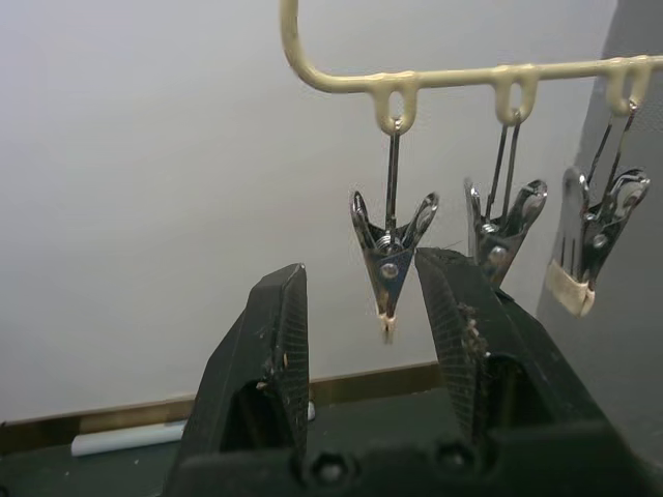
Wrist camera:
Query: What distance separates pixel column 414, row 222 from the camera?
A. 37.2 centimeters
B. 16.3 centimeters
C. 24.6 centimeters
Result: B.
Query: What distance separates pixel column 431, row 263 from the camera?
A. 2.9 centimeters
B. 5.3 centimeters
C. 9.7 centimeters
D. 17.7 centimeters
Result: C.
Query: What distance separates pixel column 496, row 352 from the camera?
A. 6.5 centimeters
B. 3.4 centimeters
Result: A.
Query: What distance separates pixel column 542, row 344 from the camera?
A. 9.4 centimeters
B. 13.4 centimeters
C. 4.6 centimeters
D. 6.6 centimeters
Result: D.
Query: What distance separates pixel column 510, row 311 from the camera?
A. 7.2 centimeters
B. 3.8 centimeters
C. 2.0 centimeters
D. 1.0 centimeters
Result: A.
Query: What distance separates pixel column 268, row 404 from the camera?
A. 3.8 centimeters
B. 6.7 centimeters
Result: B.
